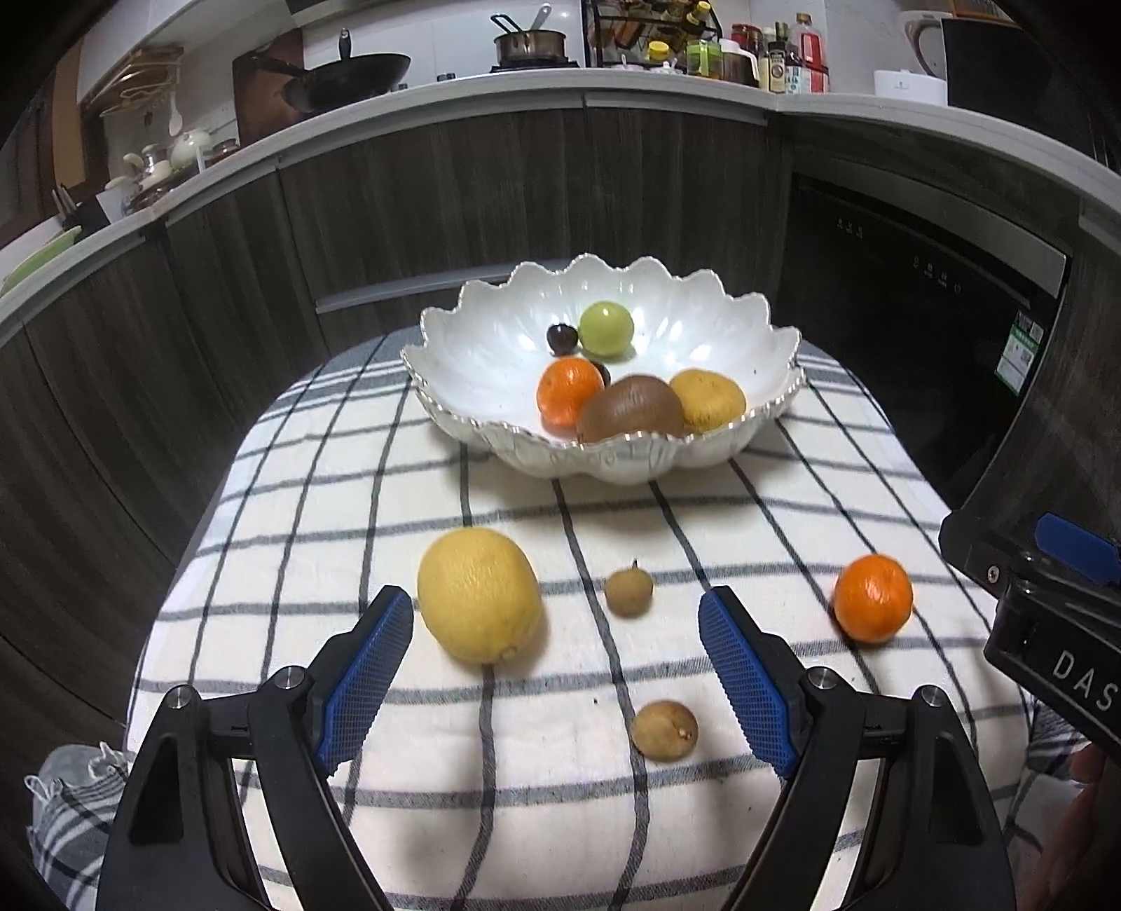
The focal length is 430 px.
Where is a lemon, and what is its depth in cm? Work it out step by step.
Location: (476, 583)
Edge pixels: (447, 533), (509, 657)
Size in pixels = sqrt((509 - 447)**2 + (657 - 533)**2) = 139 px
Actual size ~ 5.8 cm
Depth = focal length * actual size / size in pixels = 430 * 5.8 / 139 = 17.9 cm
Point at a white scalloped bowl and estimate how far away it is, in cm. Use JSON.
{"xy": [480, 361], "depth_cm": 34.7}
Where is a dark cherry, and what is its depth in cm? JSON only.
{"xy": [562, 336], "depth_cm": 35.7}
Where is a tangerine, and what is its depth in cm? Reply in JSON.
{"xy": [874, 596], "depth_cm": 15.8}
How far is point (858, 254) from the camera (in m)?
0.485
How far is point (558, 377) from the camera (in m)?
0.277
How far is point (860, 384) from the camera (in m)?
0.339
